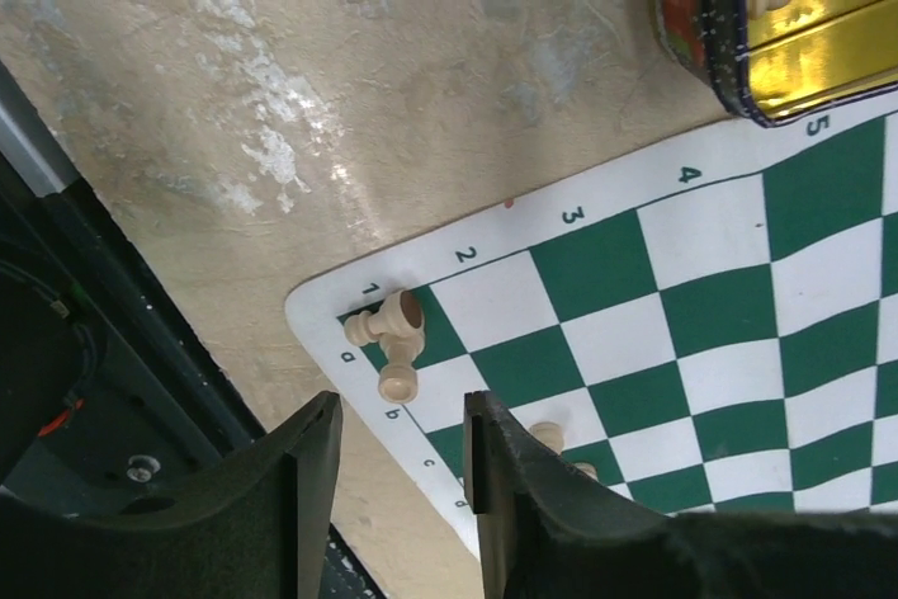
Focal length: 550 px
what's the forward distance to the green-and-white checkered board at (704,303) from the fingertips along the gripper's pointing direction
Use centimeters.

Approximately 5.4 centimeters.

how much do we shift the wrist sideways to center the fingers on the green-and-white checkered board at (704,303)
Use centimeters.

Right by 10.5 centimeters.

